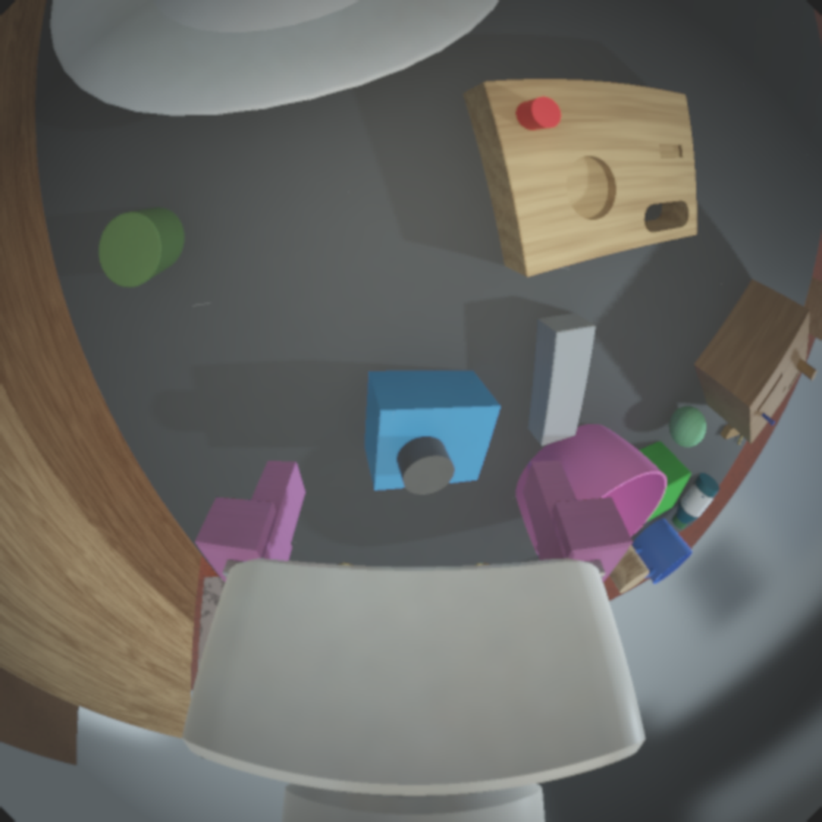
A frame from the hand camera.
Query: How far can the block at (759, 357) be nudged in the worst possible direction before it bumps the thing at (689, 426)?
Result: 1.0 inches
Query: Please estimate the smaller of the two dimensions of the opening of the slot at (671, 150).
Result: 0.3 inches
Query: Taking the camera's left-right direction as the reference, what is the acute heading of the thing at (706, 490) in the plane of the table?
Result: 80 deg
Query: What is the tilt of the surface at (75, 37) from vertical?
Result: 67 deg
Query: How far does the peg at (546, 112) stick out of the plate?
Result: 0.5 inches
